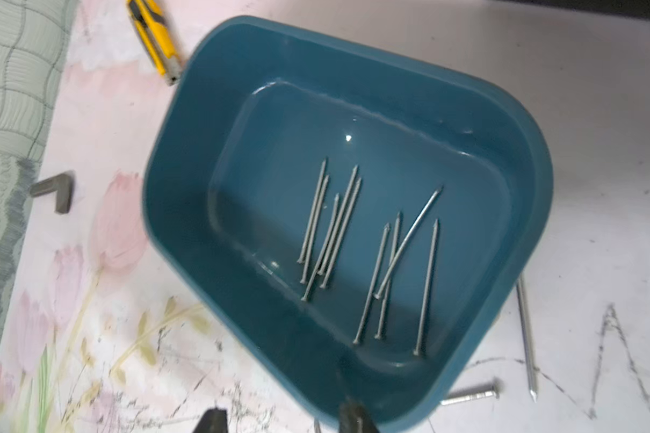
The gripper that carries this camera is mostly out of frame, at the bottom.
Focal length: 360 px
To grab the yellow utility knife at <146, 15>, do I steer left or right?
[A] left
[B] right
[A] left
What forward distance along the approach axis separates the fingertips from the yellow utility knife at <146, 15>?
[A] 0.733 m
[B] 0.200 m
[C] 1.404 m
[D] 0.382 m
[D] 0.382 m
